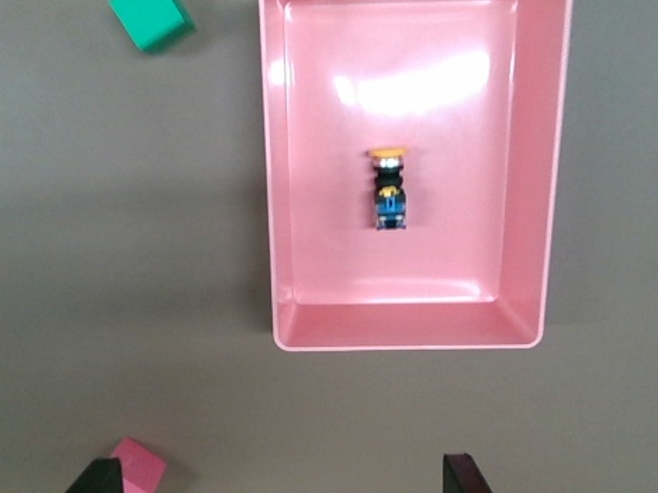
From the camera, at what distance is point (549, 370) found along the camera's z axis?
59.7 centimetres

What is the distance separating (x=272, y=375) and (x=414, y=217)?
0.235 metres

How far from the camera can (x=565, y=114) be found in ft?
1.759

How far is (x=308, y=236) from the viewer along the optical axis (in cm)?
56.8

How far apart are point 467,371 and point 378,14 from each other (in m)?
0.380

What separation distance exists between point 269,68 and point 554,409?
47.6 centimetres

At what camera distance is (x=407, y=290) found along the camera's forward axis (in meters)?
0.579

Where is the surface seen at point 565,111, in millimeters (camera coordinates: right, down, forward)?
(230, -131, 536)

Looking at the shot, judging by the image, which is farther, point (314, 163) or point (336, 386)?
point (336, 386)

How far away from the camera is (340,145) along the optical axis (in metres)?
0.545

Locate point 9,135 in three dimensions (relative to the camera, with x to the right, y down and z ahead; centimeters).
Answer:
(-32.4, -11.2, 54.5)

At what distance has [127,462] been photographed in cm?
59.1

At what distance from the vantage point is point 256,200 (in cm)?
55.9

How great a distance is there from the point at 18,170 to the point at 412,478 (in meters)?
0.551

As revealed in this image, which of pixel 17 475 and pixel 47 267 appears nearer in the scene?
pixel 47 267

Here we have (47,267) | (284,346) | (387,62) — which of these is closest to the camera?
(284,346)

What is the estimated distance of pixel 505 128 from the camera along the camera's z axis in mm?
539

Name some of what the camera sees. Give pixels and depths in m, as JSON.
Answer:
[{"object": "pink cube", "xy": [134, 472], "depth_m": 0.585}]
